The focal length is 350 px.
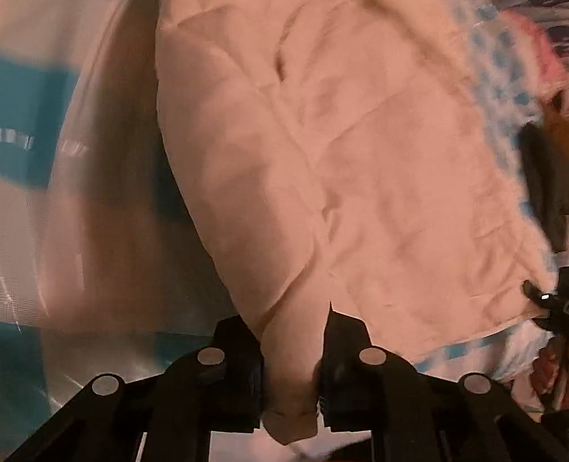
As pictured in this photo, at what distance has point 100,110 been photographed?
0.387 feet

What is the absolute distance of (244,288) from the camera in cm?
9.5

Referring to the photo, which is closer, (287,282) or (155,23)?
(287,282)

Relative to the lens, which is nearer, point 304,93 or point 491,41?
point 304,93

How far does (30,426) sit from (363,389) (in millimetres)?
117

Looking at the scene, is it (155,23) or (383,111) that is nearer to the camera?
(155,23)

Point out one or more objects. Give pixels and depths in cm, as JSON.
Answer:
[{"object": "cream quilted garment", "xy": [345, 151], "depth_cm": 22.2}, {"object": "blue checked bed cover", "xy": [8, 106], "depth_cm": 8.9}]

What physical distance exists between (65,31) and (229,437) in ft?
0.68

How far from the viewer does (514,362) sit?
0.55 meters

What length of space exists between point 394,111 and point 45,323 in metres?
0.28

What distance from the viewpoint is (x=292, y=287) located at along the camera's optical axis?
0.09m

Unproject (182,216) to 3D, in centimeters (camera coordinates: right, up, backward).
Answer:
(-4.3, 0.6, -14.3)

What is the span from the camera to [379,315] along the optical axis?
23.3 cm

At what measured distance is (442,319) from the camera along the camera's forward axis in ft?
0.97

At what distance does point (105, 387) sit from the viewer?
6.7 cm

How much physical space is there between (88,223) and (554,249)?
1.19m

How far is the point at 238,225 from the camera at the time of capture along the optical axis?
9.7cm

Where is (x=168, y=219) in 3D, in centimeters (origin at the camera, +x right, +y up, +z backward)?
(-4.8, 0.4, -13.7)
